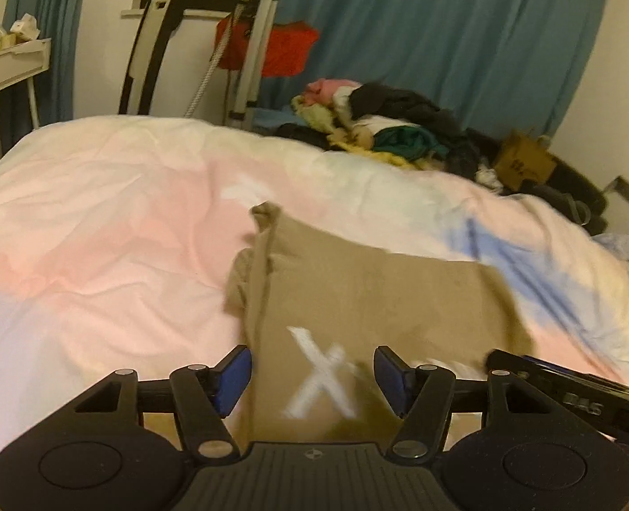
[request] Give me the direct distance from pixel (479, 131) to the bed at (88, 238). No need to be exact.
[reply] Somewhere around 187 cm.
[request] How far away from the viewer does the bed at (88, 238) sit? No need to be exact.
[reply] Approximately 23 cm.
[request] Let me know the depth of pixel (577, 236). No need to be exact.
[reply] About 61 cm.
